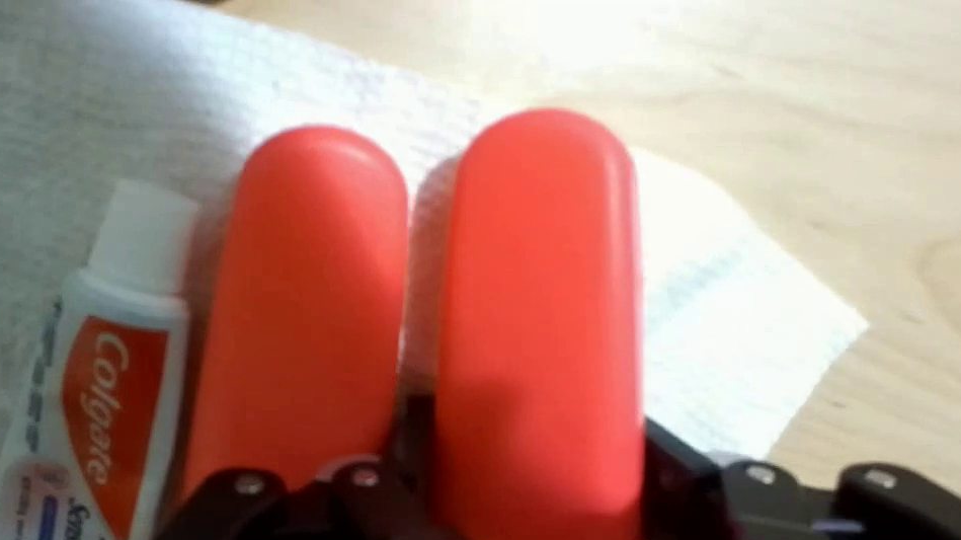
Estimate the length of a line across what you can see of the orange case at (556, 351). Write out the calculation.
Physical size ≈ 3.8 cm
Opposite edges: (439, 349), (640, 353)
Size in the image = √((640 - 439)² + (353 - 349)²) = 201 px
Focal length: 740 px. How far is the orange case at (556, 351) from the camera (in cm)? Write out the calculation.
Depth = focal length × physical size / size in the image = 740 × 3.8 / 201 = 14.0 cm
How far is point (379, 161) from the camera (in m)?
0.15
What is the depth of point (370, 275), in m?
0.15
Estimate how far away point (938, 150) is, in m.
0.17
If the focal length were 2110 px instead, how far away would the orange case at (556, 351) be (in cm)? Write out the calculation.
Depth = focal length × physical size / size in the image = 2110 × 3.8 / 201 = 39.9 cm
